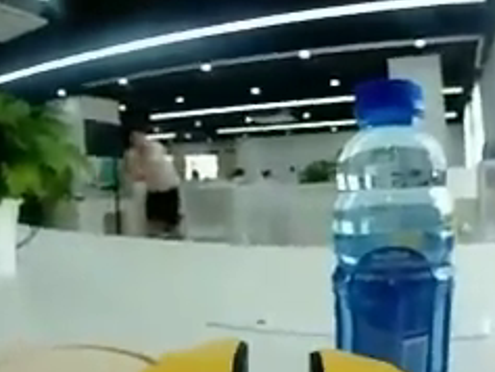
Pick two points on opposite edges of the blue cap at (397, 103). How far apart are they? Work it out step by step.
Physical size ≈ 3.7 cm
Edges: (356, 103), (422, 103)
Size in the image = 422 - 356 = 66 px
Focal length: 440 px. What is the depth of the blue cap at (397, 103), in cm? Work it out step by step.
Distance from the camera = focal length · physical size / size in the image = 440 · 3.7 / 66 = 24.7 cm
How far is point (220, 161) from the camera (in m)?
5.162
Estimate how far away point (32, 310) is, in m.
0.448
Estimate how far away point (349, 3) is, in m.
4.077
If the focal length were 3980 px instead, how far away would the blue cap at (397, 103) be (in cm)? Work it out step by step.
Distance from the camera = focal length · physical size / size in the image = 3980 · 3.7 / 66 = 223.1 cm
